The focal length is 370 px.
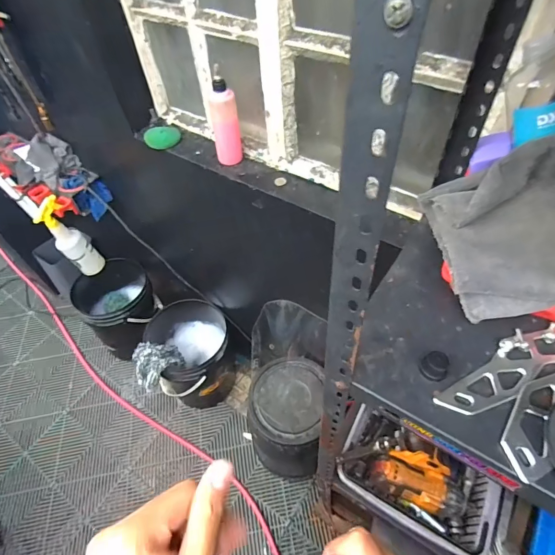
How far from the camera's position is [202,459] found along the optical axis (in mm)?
1383

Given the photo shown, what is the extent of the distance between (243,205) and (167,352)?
26.22 inches

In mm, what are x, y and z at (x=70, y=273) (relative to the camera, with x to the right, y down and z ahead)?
(-955, -17, 1728)

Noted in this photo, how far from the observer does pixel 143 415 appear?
60.47 inches

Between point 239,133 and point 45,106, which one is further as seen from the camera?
point 45,106

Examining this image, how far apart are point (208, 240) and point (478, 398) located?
0.902 metres

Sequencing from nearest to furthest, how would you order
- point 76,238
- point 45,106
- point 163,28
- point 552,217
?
point 552,217 → point 163,28 → point 45,106 → point 76,238

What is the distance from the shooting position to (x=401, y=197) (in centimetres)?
66.0

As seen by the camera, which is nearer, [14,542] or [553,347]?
[553,347]

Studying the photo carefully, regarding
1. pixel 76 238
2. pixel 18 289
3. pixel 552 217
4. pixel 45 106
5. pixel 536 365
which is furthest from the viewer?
pixel 18 289

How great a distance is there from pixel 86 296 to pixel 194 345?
48.2 centimetres

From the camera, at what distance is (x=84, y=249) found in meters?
1.266

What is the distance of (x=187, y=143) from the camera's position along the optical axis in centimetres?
86.6

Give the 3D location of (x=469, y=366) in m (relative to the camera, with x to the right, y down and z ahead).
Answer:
(0.181, 0.084, 0.352)

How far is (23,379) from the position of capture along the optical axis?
1661 millimetres

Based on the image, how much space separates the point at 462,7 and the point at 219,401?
1432 mm

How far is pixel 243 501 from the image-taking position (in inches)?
51.10

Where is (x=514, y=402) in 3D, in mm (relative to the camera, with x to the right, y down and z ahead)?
(208, 110, 328)

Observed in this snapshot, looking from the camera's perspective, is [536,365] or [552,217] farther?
[552,217]

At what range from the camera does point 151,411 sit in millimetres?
1541

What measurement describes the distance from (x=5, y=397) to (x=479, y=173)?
76.47 inches

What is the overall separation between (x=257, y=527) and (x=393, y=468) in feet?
3.029

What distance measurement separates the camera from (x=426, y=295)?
1.343ft
